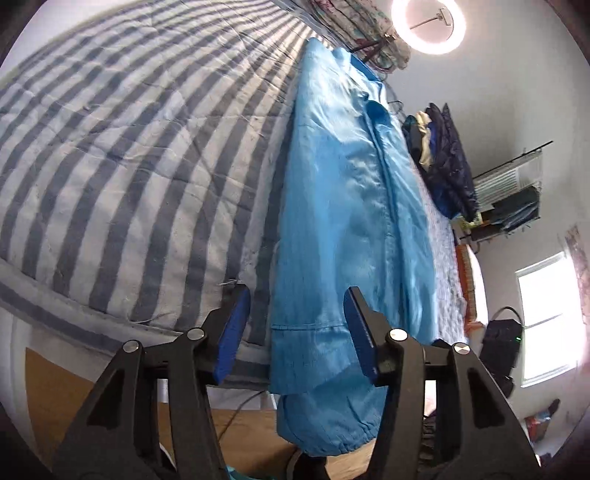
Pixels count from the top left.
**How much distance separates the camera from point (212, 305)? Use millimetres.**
100 mm.

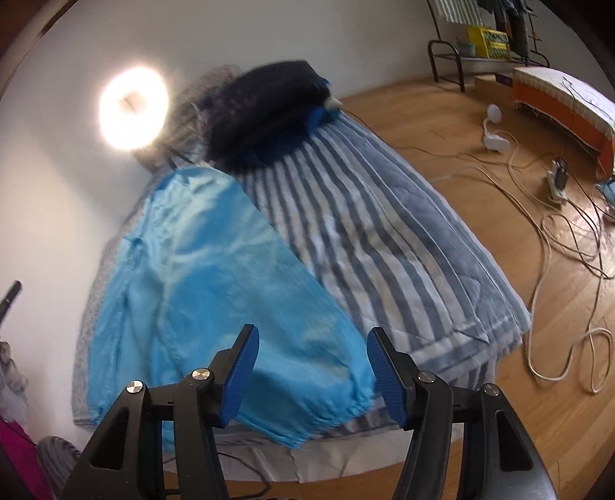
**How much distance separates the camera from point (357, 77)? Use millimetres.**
1341 mm.

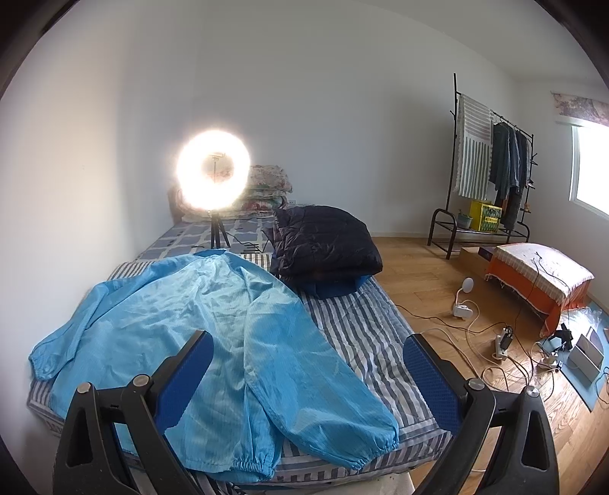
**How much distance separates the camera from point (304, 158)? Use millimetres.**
1731 mm.

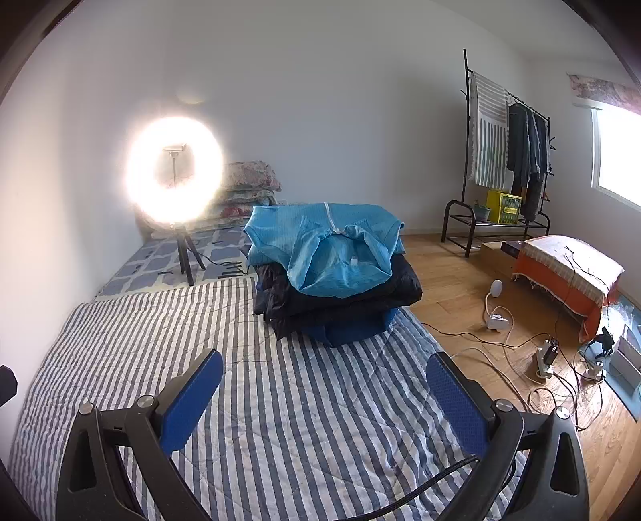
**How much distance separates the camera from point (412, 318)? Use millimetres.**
517 mm.

